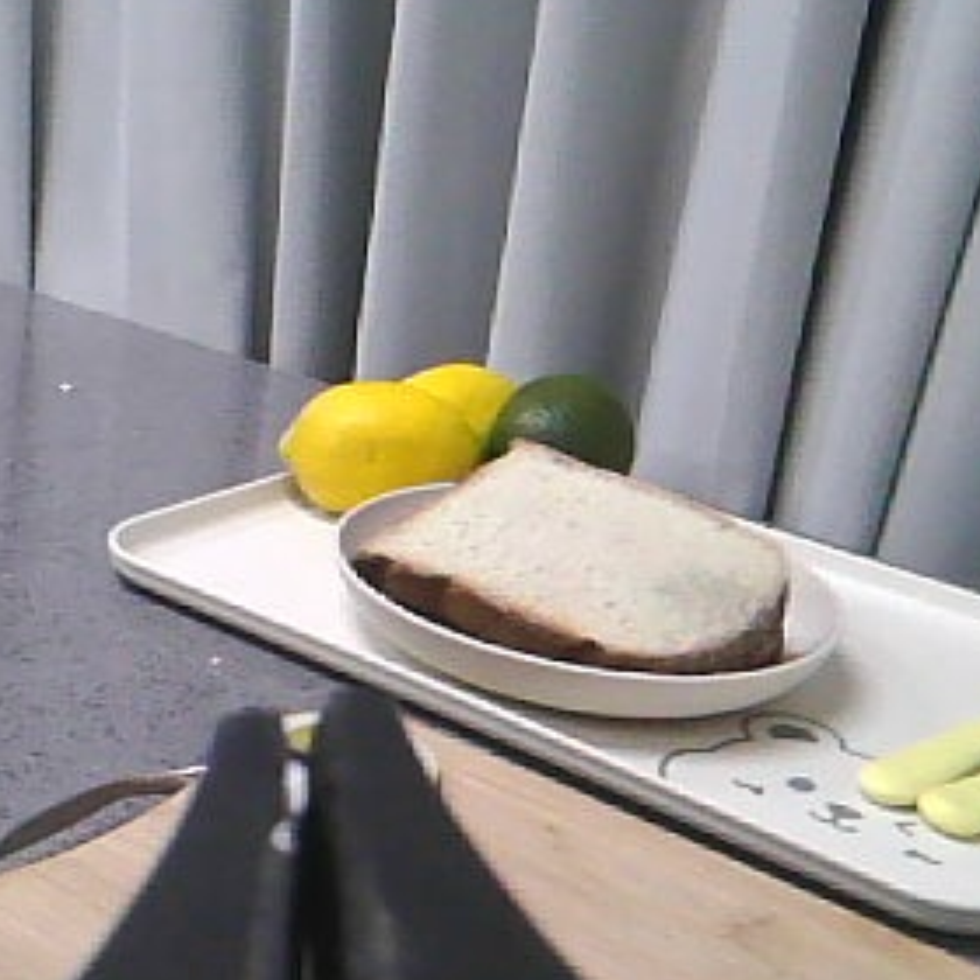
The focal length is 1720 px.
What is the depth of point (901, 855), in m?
0.534
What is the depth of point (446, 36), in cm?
93.9
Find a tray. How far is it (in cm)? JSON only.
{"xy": [936, 656], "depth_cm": 69.1}
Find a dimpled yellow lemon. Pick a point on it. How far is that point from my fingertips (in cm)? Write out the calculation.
Where the fingertips would meet: pixel (334, 835), depth: about 11.7 cm
Dimpled yellow lemon: pixel (365, 439), depth: about 75.6 cm
Forward = object depth - fingertip depth = 75.6 - 11.7 = 63.9 cm
Right of the fingertips: about 3.0 cm
Down from the fingertips: about 0.2 cm
Total distance = sqrt(forward^2 + right^2 + down^2) = sqrt(63.9^2 + 3.0^2 + 0.2^2) = 64.0 cm
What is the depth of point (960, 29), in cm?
75.8
